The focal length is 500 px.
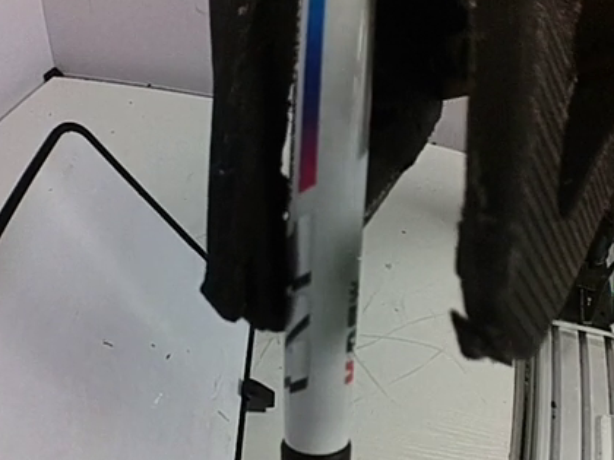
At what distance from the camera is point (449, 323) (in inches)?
16.91

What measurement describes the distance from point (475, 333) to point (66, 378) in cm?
21.5

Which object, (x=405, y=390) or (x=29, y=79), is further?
(x=29, y=79)

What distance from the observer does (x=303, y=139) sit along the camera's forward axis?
0.063 m

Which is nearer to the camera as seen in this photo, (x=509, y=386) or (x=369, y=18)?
(x=369, y=18)

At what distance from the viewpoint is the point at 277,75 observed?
7.1 centimetres

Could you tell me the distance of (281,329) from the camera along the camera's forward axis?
0.222 ft

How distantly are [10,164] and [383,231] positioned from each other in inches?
18.24

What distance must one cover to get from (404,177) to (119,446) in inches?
17.37

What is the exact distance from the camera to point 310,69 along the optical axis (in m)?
0.061

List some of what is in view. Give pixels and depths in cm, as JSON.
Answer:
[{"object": "board", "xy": [53, 397], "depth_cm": 19.9}, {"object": "white marker", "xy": [331, 209], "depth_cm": 6.3}]

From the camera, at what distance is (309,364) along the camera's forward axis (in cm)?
6.6

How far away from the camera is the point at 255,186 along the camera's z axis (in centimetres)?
6.7

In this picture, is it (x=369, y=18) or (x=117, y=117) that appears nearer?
(x=369, y=18)

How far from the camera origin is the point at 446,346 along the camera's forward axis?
0.411 m

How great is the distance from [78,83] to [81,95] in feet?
0.131

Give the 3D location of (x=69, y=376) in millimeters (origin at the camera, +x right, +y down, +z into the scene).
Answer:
(-113, 68, 211)

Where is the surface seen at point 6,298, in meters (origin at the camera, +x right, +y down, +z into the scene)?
(-0.134, 0.029, 0.193)
